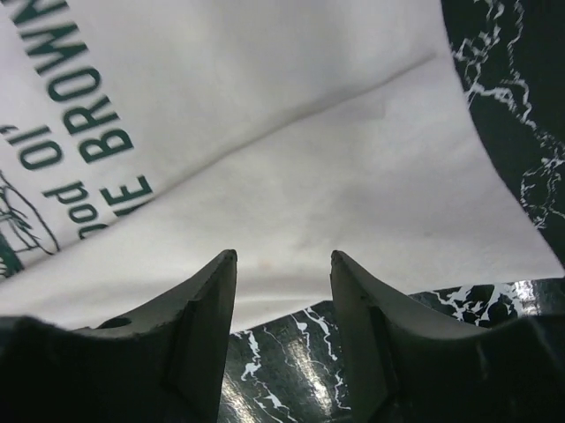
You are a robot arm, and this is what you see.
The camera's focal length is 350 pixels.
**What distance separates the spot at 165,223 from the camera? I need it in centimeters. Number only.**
21.3

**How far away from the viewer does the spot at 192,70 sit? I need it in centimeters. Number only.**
18.4

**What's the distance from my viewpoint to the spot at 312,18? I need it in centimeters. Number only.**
17.2

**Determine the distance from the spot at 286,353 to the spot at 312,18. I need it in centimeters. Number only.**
22.0

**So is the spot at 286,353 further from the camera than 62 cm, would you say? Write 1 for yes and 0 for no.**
0

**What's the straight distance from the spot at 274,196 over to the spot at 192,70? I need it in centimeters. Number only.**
8.3

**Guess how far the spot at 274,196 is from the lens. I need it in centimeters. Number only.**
21.0

